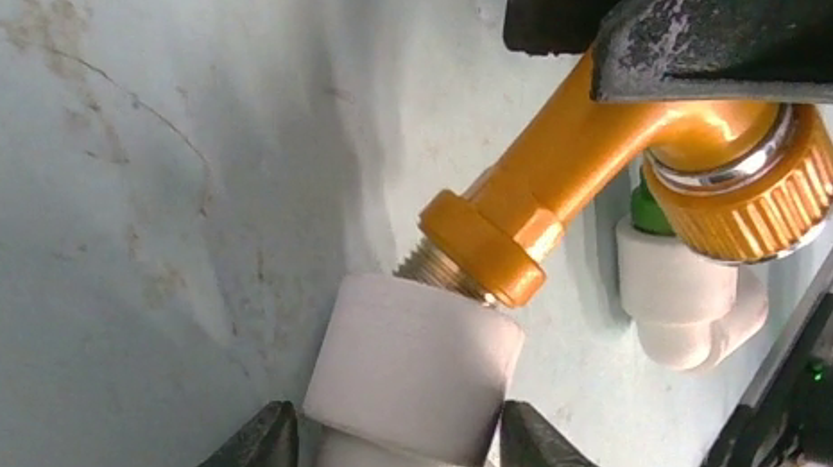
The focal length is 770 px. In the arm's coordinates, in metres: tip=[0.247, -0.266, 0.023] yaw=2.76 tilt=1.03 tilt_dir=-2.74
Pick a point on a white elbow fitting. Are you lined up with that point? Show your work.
White elbow fitting: pixel (403, 430)
Spot straight below the gripper: (395, 415)
Offset right in the picture: about -0.012 m
Offset up in the picture: about 0.004 m
Picture right, in the arm's axes = (cos(yaw), sin(yaw)) = (cos(2.76), sin(2.76)) = (-0.928, 0.372)
Picture up, in the arm's axes = (-sin(yaw), cos(yaw)) = (-0.372, -0.928)
Move = offset right * picture right + offset up * picture up = -0.012 * (-0.928, 0.372) + 0.004 * (-0.372, -0.928) = (0.010, -0.008) m
Goal = tip + move = (0.247, -0.266) + (0.010, -0.008) = (0.257, -0.274) m
Length of the move = sqrt(0.010^2 + (-0.008)^2) = 0.013 m
Lined up (within 0.02 m)? 0.013 < 0.02, so yes
